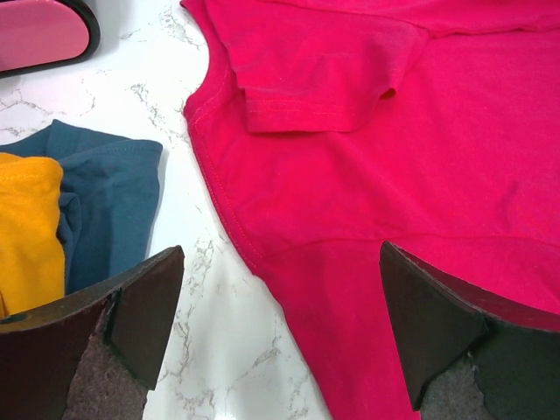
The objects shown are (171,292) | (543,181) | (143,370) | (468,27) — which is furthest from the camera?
(468,27)

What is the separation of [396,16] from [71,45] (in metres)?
0.297

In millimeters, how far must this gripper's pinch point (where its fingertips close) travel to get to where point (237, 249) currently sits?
75

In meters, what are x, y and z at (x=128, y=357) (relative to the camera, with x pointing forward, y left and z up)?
(0.097, 0.045, -0.042)

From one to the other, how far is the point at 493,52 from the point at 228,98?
0.243m

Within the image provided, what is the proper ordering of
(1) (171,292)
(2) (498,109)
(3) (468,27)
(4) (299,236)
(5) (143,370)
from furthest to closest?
(3) (468,27) > (2) (498,109) > (4) (299,236) > (1) (171,292) > (5) (143,370)

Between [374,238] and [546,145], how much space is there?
0.530 ft

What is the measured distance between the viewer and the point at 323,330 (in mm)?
195

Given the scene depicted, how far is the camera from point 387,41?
302 mm

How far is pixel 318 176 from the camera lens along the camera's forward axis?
0.794 ft

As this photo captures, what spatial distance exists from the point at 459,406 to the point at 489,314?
27 mm

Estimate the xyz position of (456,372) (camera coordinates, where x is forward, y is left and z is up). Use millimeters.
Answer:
(85, -43, -40)

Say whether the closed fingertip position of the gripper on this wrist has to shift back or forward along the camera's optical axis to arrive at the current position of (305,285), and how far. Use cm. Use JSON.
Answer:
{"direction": "forward", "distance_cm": 5.6}

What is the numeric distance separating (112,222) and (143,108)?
0.112 meters

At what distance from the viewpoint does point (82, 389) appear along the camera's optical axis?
0.247 feet

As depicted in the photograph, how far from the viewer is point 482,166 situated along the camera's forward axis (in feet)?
0.817

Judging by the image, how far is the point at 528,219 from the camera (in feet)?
0.748

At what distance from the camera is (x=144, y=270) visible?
0.111m

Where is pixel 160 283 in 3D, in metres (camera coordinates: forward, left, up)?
(0.121, 0.044, -0.026)

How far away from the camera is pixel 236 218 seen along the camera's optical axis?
0.226 m

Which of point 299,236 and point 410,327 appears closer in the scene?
point 410,327

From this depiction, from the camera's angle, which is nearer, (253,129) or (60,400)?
(60,400)

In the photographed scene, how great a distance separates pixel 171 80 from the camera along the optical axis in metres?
0.294

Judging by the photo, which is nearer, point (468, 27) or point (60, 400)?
point (60, 400)

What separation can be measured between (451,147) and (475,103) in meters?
0.055

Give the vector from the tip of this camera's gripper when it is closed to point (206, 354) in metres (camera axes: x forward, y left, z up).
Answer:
(0.042, 0.042, -0.062)

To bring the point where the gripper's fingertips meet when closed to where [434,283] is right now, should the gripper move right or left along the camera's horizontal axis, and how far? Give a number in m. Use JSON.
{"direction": "right", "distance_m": 0.045}
